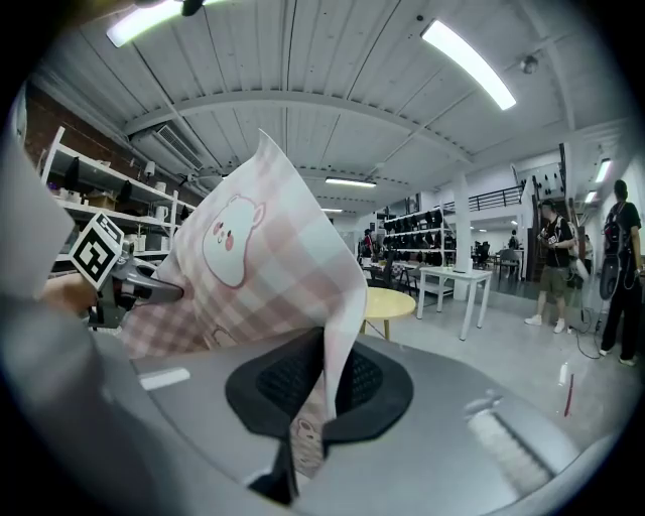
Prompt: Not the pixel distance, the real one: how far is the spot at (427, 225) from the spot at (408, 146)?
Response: About 173.1 cm, straight-line.

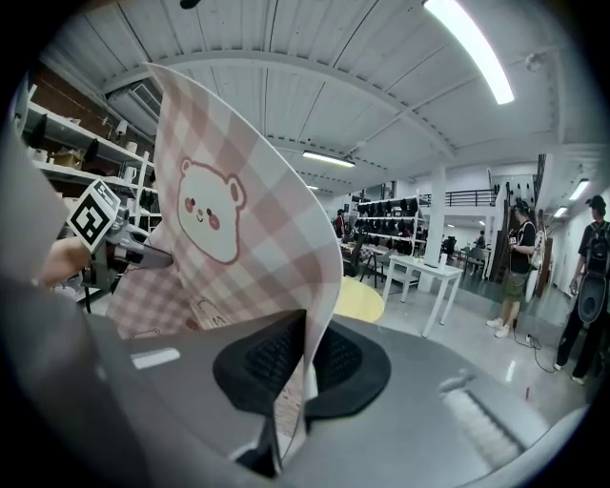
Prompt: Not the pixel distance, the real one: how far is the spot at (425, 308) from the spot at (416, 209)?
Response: About 185.3 cm, straight-line.

